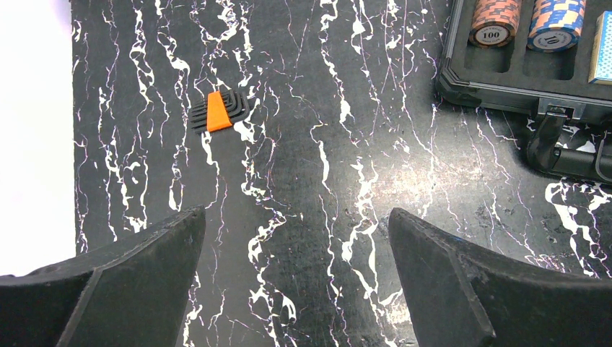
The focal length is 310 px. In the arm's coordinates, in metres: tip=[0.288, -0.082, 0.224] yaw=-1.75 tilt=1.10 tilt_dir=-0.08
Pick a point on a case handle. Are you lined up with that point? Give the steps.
Case handle: pixel (577, 164)
Going straight down, the gripper lands at: (333, 231)
Offset right in the image ~ 0.236 m
Offset up in the image ~ 0.059 m
Image right, in the arm's axes = (cos(yaw), sin(yaw)) = (cos(-1.75), sin(-1.75)) = (-0.178, -0.984)
Image up, in the arm's axes = (-sin(yaw), cos(yaw)) = (0.984, -0.178)
Move = offset right * image right + offset up * image up = 0.236 * (-0.178, -0.984) + 0.059 * (0.984, -0.178) = (0.016, -0.243) m
Target = tip + move = (0.288, -0.082) + (0.016, -0.243) = (0.304, -0.325) m
Length of the move = sqrt(0.016**2 + (-0.243)**2) = 0.244 m
Lined up (within 0.02 m)? 0.244 >= 0.02, so no
